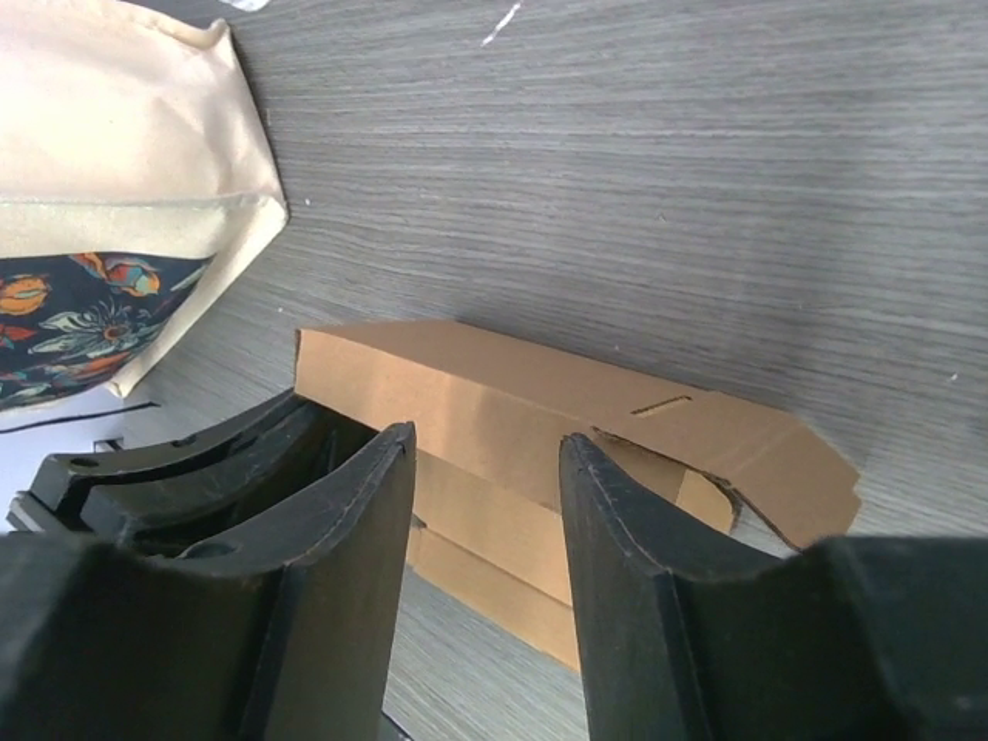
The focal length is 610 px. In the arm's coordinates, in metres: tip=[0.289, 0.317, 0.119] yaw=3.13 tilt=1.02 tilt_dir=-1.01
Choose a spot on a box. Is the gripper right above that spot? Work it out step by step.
Box: pixel (491, 402)
Where the gripper would land: (529, 433)
Offset right in the image ≈ -0.013 m
Offset up in the image ≈ 0.008 m
Image right, in the arm's axes = (cos(yaw), sin(yaw)) = (cos(3.13), sin(3.13)) = (-1.000, 0.012)
Image up, in the arm's axes = (-sin(yaw), cos(yaw)) = (-0.012, -1.000)
Move = offset right * image right + offset up * image up = -0.013 * (-1.000, 0.012) + 0.008 * (-0.012, -1.000) = (0.013, -0.008) m
Target = tip + move = (0.289, 0.317) + (0.013, -0.008) = (0.302, 0.309) m
Length of the move = sqrt(0.013^2 + (-0.008)^2) = 0.015 m
Lined up (within 0.02 m)? 0.015 < 0.02, so yes
